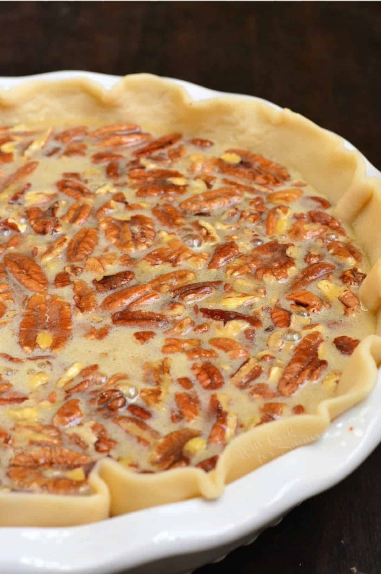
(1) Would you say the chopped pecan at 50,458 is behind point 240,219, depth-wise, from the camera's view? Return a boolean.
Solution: false
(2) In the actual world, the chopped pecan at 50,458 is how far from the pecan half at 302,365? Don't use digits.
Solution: eleven centimetres
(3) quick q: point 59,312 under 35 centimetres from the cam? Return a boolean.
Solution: false
